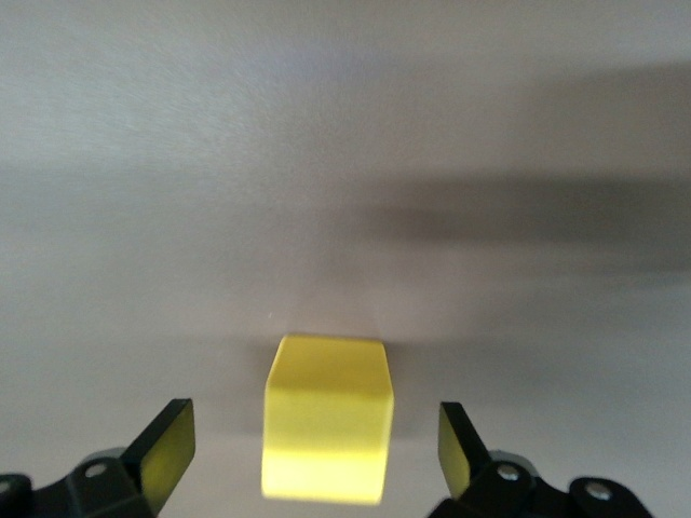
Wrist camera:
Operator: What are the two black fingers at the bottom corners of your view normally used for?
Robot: Gripping and holding objects
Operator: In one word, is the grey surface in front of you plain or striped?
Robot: Plain
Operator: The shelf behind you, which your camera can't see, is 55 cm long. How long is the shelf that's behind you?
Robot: The shelf behind me is 55 cm long.
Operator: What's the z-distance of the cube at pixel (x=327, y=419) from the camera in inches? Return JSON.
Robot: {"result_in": 6.3}
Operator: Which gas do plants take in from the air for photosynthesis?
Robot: Plants take in carbon dioxide for photosynthesis.
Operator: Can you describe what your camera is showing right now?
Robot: A yellow block sits on a plain grey surface between the two black fingers of my gripper, with soft shadows further back.
